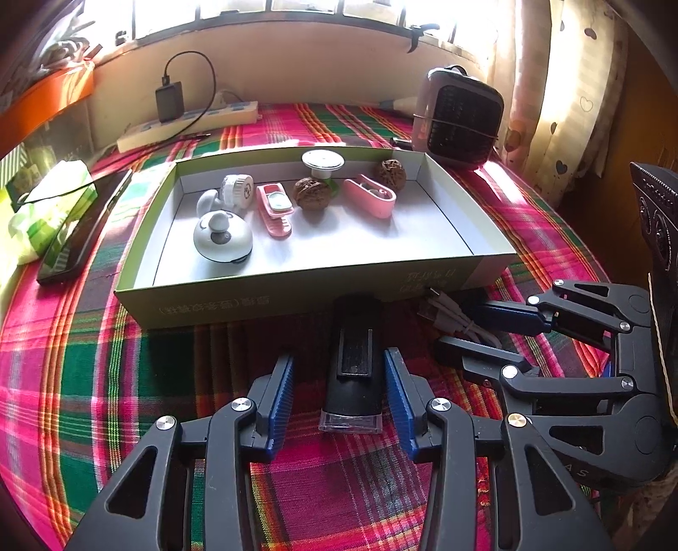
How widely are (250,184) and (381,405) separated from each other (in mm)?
179

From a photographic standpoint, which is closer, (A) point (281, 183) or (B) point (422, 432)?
(B) point (422, 432)

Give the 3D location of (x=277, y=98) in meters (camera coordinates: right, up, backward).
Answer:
(-0.124, 0.380, -0.415)

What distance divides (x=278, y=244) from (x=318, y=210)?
50 mm

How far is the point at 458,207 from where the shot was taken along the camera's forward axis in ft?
0.657

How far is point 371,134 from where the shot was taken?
345 mm

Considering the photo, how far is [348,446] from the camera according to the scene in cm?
10.3

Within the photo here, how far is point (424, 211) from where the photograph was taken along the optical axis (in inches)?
8.59

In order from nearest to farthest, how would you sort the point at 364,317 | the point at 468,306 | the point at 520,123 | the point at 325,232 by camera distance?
the point at 364,317 → the point at 468,306 → the point at 325,232 → the point at 520,123

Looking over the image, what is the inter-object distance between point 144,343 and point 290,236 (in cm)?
12.0

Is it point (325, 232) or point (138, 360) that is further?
point (325, 232)

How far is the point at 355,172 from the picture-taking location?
231 mm

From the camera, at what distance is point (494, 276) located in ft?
0.532

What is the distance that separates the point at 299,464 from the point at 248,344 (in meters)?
0.065

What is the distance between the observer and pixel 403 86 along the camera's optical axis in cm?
44.1

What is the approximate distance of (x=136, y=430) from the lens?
8.8cm

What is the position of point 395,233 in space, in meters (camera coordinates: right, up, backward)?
(0.043, 0.042, -0.194)
